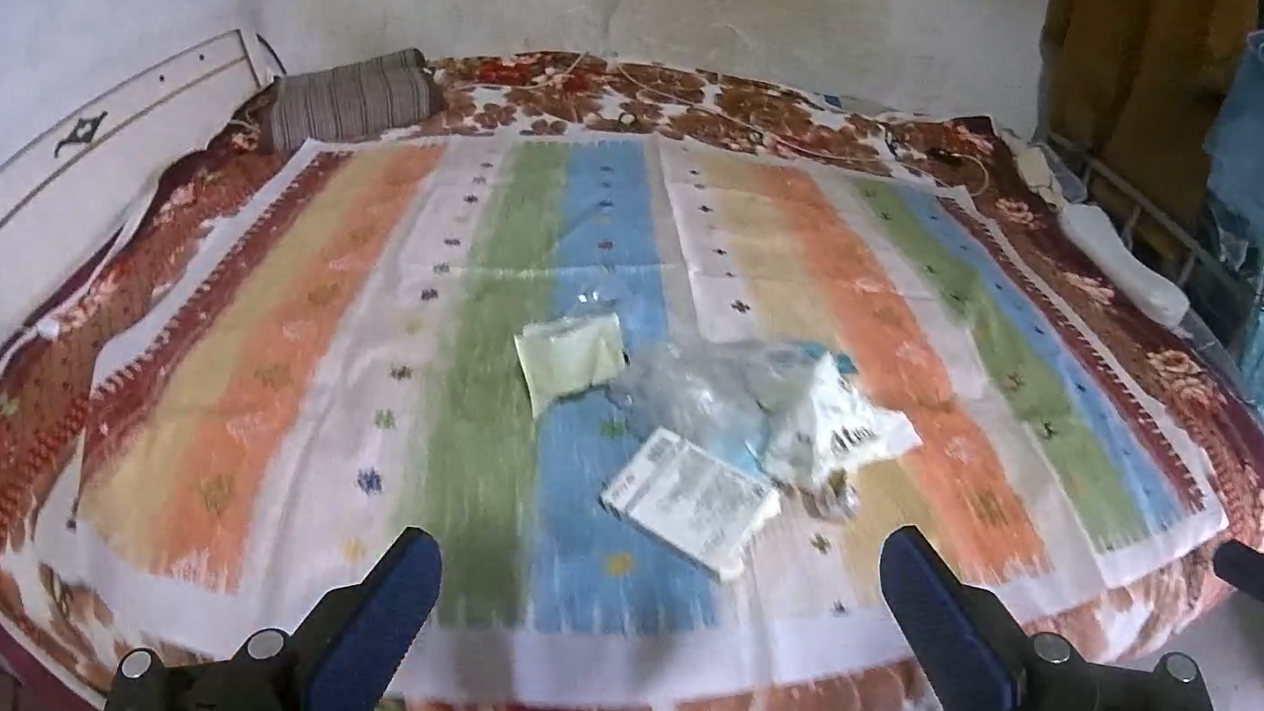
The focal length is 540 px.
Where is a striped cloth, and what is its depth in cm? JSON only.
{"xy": [477, 367], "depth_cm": 46.2}
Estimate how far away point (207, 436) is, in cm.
34.5
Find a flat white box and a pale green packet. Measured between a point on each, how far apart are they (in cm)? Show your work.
Flat white box: at (693, 499), depth: about 35.4 cm
Pale green packet: at (570, 354), depth: about 41.6 cm
Gap across the image: about 13.6 cm
Depth gap = 41.6 - 35.4 = 6.2 cm
Distance = sqrt(gap across the image^2 + depth gap^2) = sqrt(13.6^2 + 6.2^2) = 14.9 cm
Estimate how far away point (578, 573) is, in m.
0.338
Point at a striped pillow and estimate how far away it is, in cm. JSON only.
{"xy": [350, 99], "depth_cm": 85.2}
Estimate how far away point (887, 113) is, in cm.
112.2
